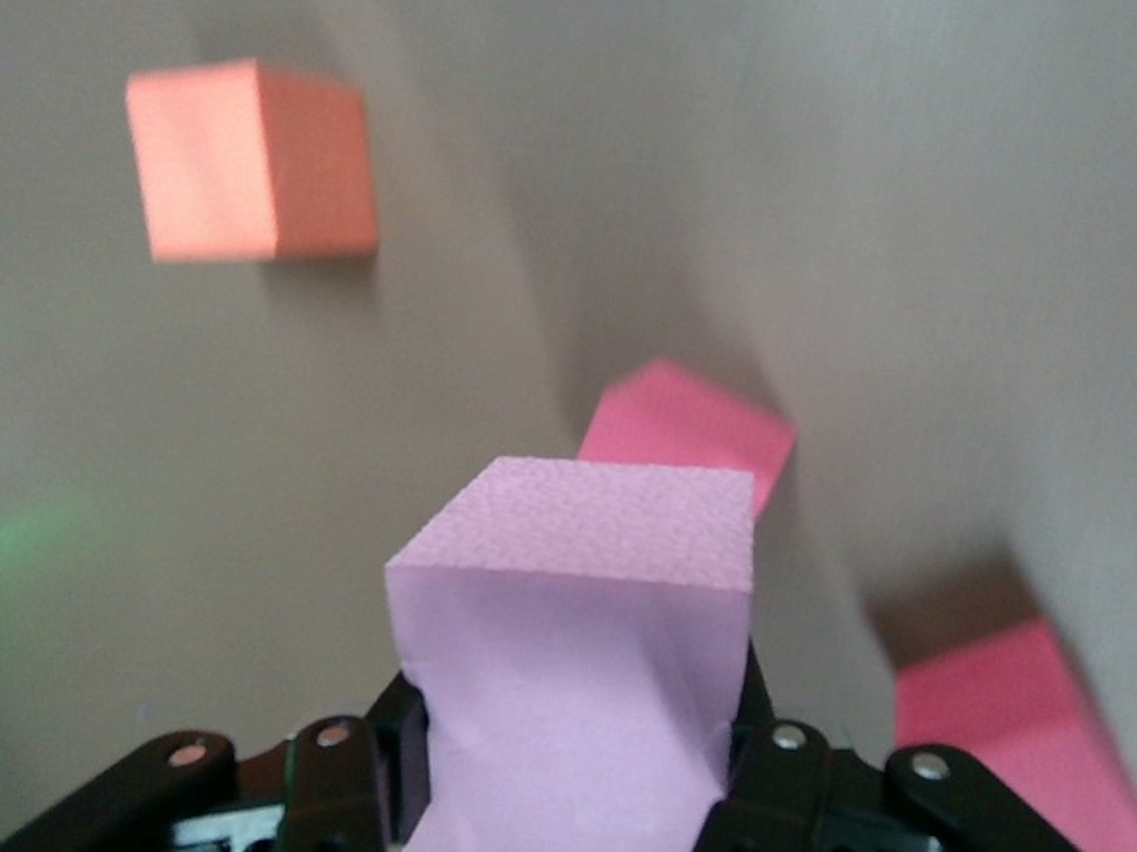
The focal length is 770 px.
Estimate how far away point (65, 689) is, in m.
0.463
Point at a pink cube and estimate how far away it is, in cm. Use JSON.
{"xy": [583, 654], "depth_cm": 12.0}
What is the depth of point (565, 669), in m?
0.121
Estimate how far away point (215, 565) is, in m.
0.398
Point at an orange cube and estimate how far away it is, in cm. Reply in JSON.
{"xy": [258, 160], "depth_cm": 26.3}
